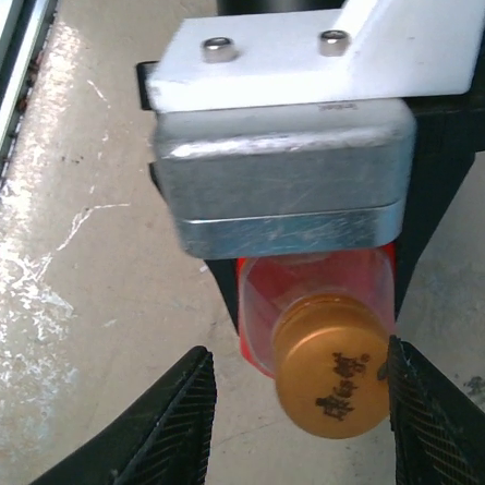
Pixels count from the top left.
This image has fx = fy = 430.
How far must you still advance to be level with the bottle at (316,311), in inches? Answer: ~0.4 inches
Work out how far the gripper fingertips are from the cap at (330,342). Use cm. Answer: ~0.9 centimeters
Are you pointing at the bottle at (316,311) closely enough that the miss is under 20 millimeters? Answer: yes
